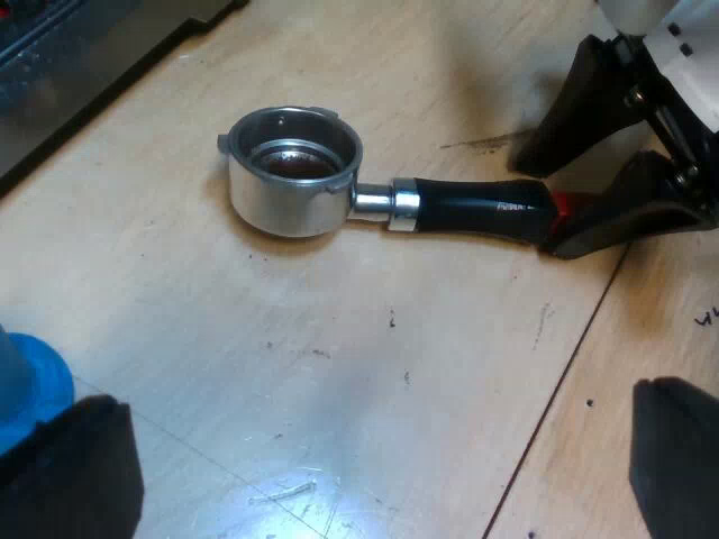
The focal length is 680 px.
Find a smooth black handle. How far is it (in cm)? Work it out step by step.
Position in the image: (515, 210)
Opposite edges: (419, 211), (556, 212)
Apparent size = sqrt((556 - 419)^2 + (212 - 211)^2) = 137 px
Physical size ≈ 6.9 cm
Depth = focal length * physical size / apparent size = 680 * 6.9 / 137 = 34.2 cm
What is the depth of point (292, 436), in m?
0.285
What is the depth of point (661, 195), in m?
0.278
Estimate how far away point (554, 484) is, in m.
0.300
